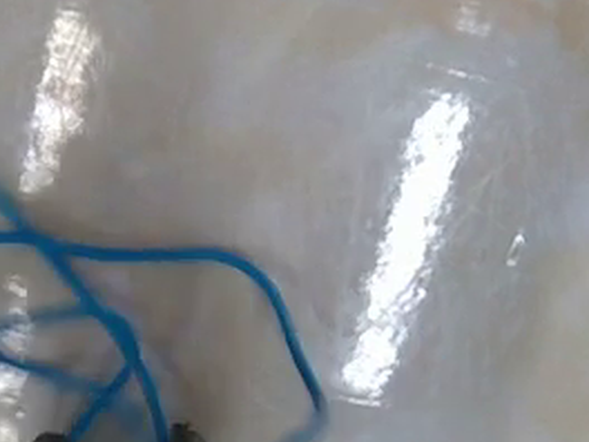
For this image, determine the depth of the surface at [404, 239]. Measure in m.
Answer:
0.146 m
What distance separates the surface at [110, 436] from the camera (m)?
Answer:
0.146 m
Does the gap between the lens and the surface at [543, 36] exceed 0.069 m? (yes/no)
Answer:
yes
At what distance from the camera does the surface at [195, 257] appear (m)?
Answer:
0.142 m
